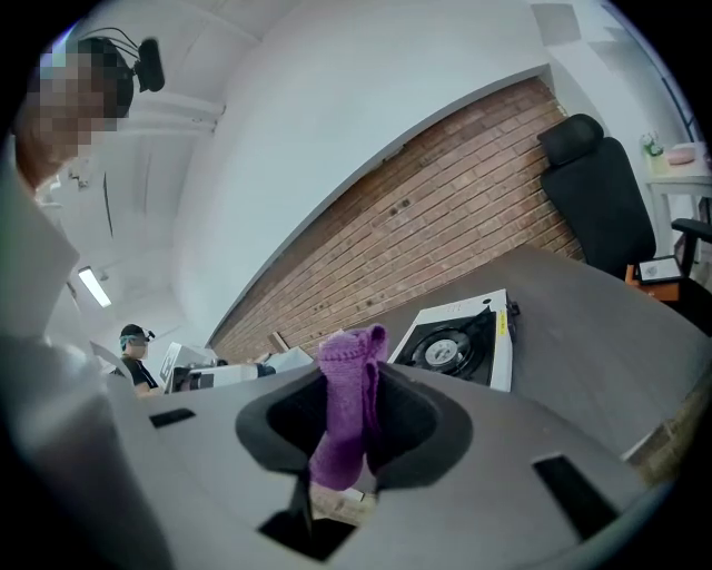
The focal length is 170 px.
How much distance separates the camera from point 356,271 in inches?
37.99

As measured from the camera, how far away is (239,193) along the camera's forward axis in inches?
37.83

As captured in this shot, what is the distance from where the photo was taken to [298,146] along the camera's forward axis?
708mm

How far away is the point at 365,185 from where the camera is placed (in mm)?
790

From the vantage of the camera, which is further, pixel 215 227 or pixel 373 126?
pixel 215 227

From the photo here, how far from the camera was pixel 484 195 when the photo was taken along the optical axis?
589 millimetres

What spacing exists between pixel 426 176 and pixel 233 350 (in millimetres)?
3242

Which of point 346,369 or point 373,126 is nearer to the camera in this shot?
point 346,369

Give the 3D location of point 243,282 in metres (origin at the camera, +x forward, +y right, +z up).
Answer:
(1.243, -0.919, -0.005)

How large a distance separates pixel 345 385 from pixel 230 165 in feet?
5.031

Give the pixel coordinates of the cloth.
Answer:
(346, 400)

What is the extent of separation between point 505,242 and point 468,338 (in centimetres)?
64.9

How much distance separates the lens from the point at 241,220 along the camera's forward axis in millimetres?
1028

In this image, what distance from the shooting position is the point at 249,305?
61.61 inches

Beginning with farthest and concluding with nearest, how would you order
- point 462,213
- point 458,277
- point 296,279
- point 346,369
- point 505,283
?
point 296,279 → point 458,277 → point 462,213 → point 505,283 → point 346,369

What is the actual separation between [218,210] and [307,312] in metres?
1.138

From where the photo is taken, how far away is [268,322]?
1.504 metres

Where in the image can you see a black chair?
(595, 184)

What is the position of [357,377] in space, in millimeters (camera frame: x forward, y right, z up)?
(85, 2, -53)
